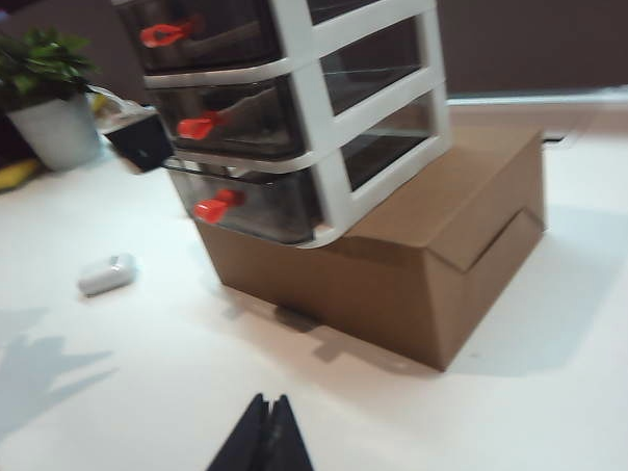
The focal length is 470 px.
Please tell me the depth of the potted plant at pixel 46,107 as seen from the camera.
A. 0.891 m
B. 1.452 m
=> A.
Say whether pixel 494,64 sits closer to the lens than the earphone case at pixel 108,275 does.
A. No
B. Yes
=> A.
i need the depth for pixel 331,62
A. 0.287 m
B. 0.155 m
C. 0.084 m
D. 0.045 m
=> A.
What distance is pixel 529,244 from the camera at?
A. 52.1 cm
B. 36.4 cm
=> B.
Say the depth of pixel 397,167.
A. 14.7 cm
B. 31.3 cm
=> B.
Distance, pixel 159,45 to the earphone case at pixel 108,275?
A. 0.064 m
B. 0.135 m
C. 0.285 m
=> C.
